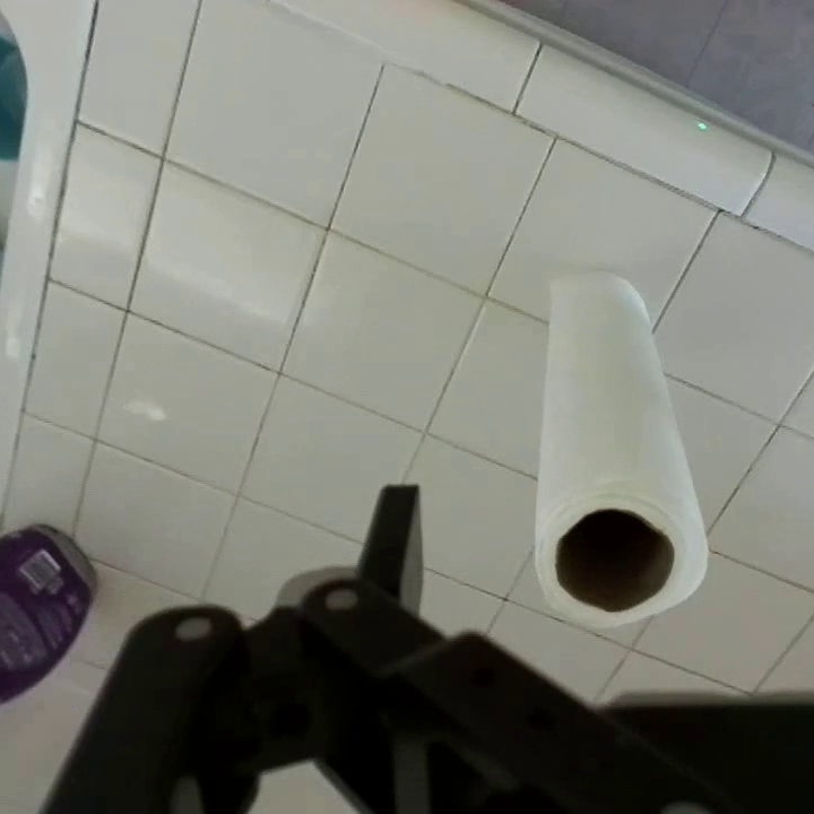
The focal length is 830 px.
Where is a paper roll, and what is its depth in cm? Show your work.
Pixel: (620, 557)
Opposite edges: (539, 449), (683, 449)
Apparent span = 683 - 539 = 144 px
Real span ~ 5.7 cm
Distance from the camera = focal length * real span / apparent span = 830 * 5.7 / 144 = 32.9 cm
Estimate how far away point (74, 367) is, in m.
0.595
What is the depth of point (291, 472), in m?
0.619
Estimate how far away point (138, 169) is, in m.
0.532
